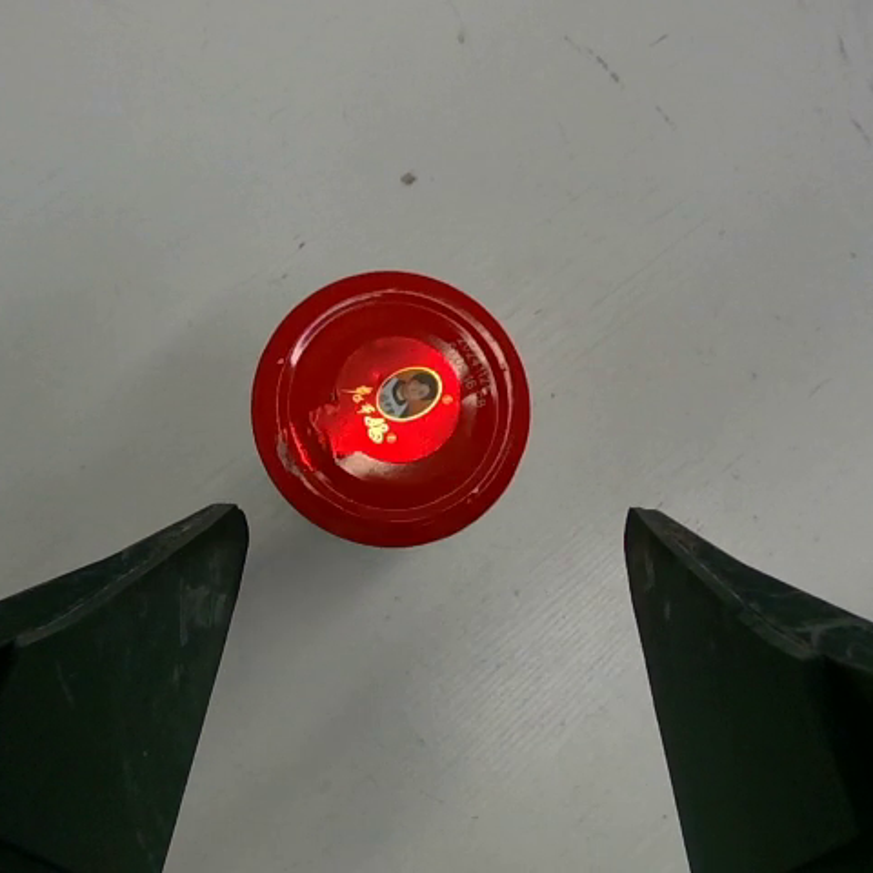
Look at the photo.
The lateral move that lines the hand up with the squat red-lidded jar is 0.010 m left.
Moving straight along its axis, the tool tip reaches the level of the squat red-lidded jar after 0.029 m.
